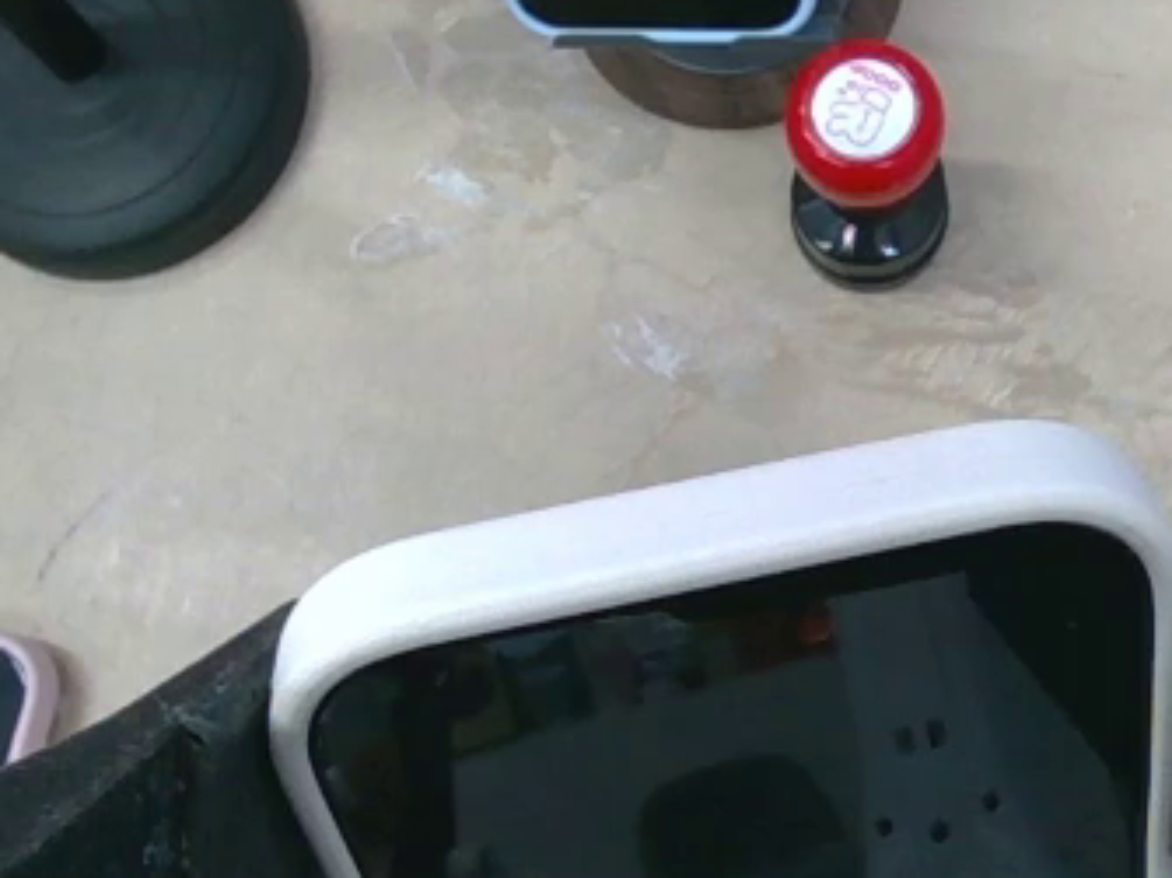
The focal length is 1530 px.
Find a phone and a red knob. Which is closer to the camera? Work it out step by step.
Phone: pixel (725, 732), depth ≈ 12.1 cm
Red knob: pixel (869, 110), depth ≈ 33.1 cm
Comparison: 12.1 < 33.1
Closer to the camera: phone
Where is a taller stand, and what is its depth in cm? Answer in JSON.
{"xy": [106, 57], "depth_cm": 40.9}
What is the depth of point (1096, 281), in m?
0.40
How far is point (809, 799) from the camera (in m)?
0.13
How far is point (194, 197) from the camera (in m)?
0.40
